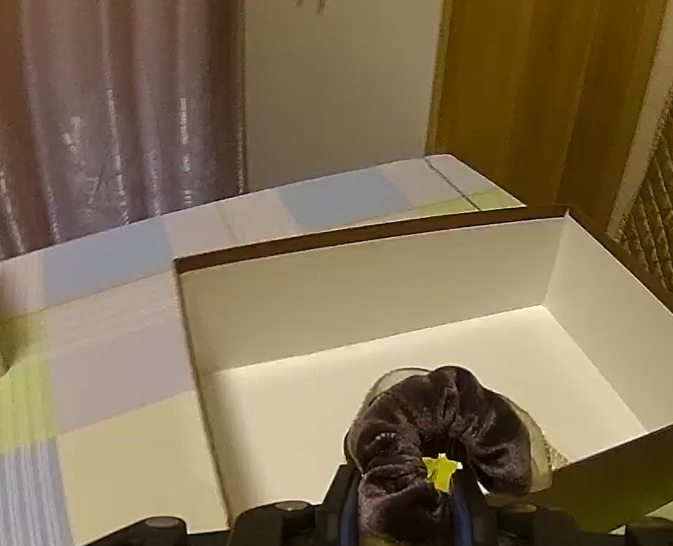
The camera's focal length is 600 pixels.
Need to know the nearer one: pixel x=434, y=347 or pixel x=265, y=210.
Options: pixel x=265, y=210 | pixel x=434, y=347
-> pixel x=434, y=347
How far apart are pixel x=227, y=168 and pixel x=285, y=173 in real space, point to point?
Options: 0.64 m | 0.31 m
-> 0.31 m
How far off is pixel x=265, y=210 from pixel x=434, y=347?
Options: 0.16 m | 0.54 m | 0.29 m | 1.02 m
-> 0.29 m
